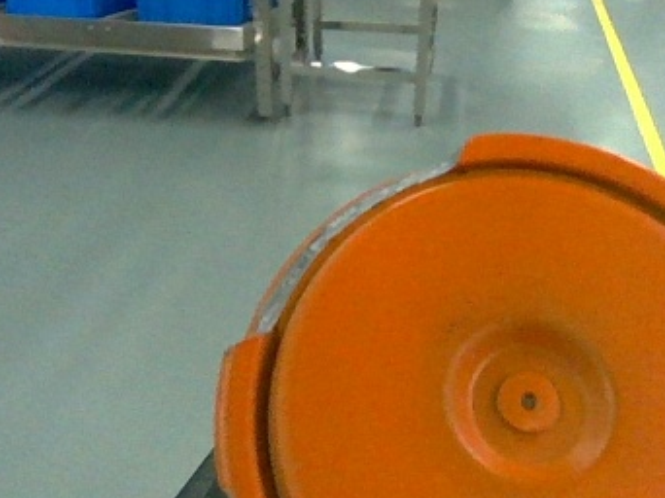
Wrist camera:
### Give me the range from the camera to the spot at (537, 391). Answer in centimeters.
6.8

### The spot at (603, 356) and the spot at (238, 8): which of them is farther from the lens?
spot at (238, 8)

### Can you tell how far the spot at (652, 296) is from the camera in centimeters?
6.6

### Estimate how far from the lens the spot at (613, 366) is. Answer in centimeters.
6.7

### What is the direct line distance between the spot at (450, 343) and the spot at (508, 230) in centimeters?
1.1

